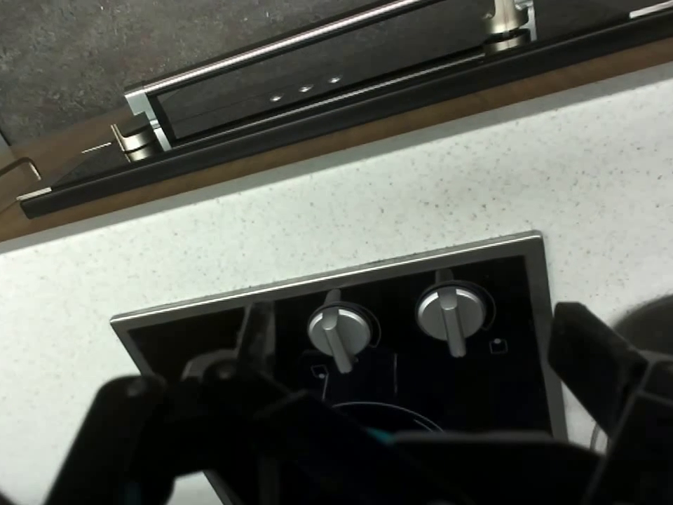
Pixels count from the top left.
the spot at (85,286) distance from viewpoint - 14 inches
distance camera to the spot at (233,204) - 13 inches
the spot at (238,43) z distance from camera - 45 inches
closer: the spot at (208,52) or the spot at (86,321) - The spot at (86,321)
